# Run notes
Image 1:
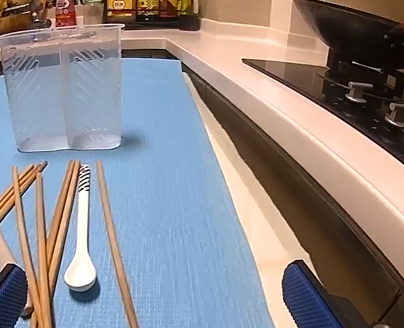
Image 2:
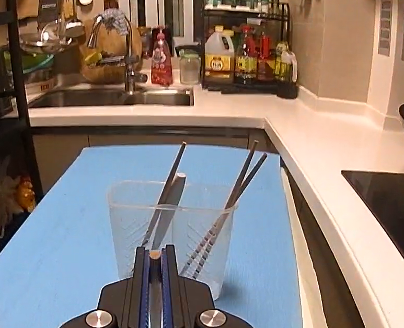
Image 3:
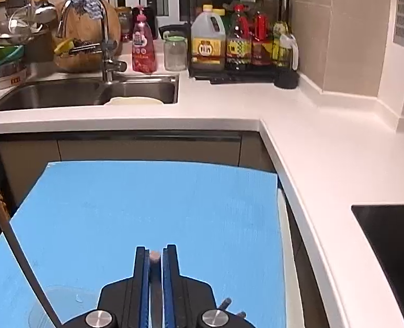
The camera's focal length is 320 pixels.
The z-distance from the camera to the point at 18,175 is 0.93 m.
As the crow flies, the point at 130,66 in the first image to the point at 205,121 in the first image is 0.34 m.
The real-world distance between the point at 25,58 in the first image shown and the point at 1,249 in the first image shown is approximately 0.23 m.
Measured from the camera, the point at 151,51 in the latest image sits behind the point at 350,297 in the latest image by 0.87 m.
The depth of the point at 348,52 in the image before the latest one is 1.04 m.
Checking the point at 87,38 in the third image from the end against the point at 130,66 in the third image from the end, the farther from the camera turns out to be the point at 130,66 in the third image from the end.
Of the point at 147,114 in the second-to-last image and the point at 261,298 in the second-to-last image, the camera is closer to the point at 261,298 in the second-to-last image.
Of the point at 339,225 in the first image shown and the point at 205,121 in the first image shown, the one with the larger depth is the point at 205,121 in the first image shown.
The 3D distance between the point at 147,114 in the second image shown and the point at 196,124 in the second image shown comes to 0.16 m.
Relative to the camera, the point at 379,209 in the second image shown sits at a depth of 0.54 m.
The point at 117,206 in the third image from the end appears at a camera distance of 0.29 m.
